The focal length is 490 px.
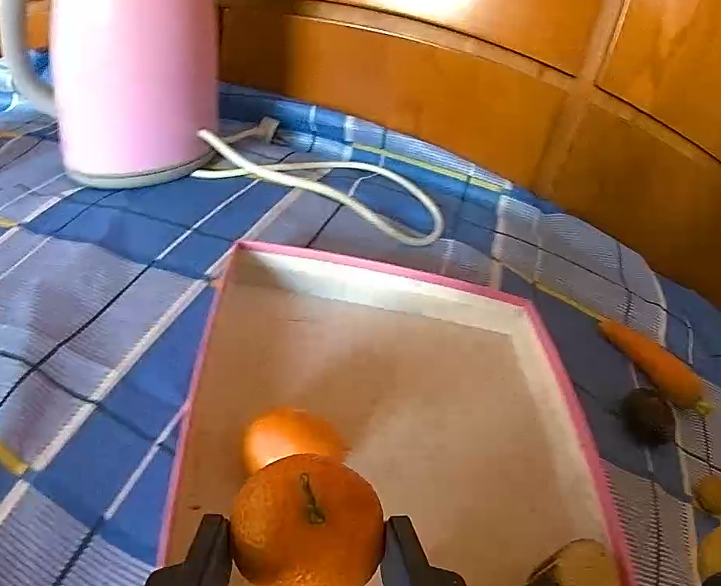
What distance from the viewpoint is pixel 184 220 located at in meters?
0.332

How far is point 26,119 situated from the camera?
0.478 meters

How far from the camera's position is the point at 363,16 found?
44.5 centimetres

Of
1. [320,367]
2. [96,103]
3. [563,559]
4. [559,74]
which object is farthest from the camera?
[559,74]

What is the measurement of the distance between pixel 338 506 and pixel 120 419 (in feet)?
0.454

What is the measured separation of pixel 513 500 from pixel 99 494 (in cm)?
18.6

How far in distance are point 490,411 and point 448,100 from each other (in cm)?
34.3

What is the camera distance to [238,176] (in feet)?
1.333

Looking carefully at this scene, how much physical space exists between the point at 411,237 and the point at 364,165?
0.132 m

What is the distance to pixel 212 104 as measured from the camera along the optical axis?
0.391 metres

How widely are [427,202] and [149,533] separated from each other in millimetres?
334

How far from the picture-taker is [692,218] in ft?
1.483

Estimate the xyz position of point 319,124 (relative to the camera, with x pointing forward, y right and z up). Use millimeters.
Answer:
(498, -39, 181)

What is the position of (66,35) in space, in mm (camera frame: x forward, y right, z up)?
(287, -211, 215)

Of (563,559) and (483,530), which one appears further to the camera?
(483,530)

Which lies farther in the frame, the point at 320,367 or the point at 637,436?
the point at 637,436

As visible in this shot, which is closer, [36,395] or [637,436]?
[36,395]

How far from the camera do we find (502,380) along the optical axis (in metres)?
0.273

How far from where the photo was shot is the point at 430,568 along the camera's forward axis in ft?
0.274

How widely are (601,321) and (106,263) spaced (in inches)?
14.73

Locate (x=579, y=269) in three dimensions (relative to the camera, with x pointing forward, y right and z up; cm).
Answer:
(41.5, 20.0, 2.9)

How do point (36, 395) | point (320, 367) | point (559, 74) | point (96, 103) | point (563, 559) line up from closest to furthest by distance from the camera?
point (563, 559) < point (36, 395) < point (320, 367) < point (96, 103) < point (559, 74)

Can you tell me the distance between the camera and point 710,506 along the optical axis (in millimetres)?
236
